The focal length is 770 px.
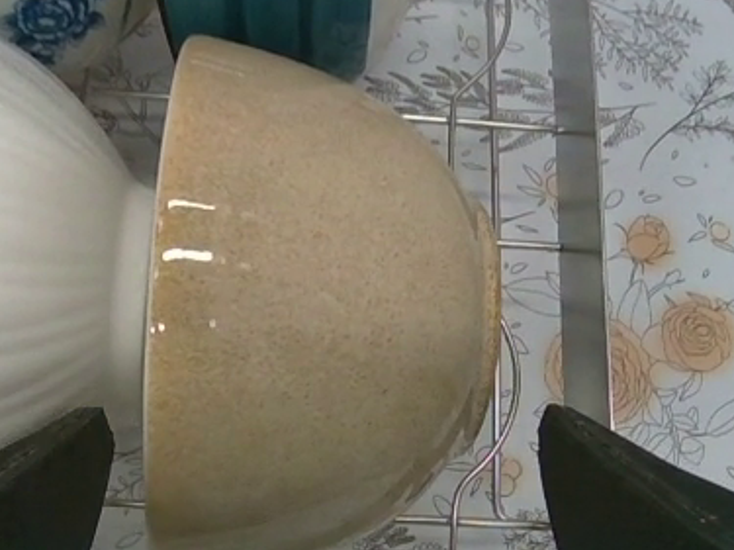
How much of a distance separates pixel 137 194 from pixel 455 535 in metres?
0.154

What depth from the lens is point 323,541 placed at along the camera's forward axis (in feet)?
0.470

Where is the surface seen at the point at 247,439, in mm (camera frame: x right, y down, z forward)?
(-19, 26, 120)

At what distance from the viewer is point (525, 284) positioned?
28.2 centimetres

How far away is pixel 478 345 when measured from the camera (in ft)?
0.464

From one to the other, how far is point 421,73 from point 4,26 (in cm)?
16.4

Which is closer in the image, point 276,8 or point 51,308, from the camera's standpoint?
point 51,308

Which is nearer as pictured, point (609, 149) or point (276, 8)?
point (276, 8)

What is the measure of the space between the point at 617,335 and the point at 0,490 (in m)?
0.230

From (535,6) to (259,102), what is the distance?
220mm

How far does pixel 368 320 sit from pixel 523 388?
0.156 meters

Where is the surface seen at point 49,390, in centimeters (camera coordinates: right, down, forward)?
(-5.7, 2.1, 13.3)

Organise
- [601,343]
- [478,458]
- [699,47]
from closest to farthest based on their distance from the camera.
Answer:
[601,343] < [478,458] < [699,47]

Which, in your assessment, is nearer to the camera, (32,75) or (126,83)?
(32,75)

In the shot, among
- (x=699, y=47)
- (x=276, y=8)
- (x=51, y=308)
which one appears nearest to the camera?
(x=51, y=308)

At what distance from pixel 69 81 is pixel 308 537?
149mm

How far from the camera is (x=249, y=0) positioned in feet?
0.572

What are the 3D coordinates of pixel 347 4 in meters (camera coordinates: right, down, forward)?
(-0.005, -0.062, 0.181)

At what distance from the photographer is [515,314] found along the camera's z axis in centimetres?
27.7

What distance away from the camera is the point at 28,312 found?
0.127 metres

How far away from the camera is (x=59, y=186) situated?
138 mm

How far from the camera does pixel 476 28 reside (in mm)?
315

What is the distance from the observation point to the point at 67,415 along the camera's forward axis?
5.27 inches
